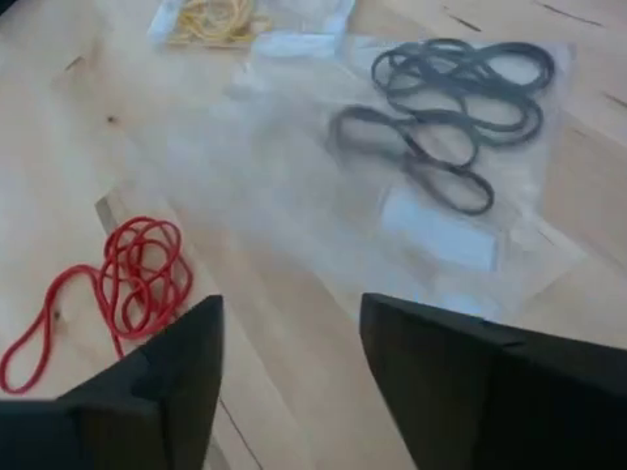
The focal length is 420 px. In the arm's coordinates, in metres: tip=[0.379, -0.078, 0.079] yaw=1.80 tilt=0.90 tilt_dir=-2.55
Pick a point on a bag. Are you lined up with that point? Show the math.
Bag: pixel (447, 156)
Spot straight below the gripper: (358, 362)
Error right in the picture ≈ 0.052 m
Error up in the picture ≈ 0.090 m
Picture right, in the arm's axes = (cos(yaw), sin(yaw)) = (cos(1.80), sin(1.80)) = (-0.227, 0.974)
Picture up, in the arm's axes = (-sin(yaw), cos(yaw)) = (-0.974, -0.227)
Move = error right × picture right + error up × picture up = 0.052 × (-0.227, 0.974) + 0.090 × (-0.974, -0.227) = (-0.099, 0.030) m
New position = tip + move = (0.379, -0.078) + (-0.099, 0.030) = (0.280, -0.048) m
Length of the move = √((-0.099)² + 0.030²) = 0.103 m
Lined up (within 0.02 m)? 0.103 ≥ 0.02, so no
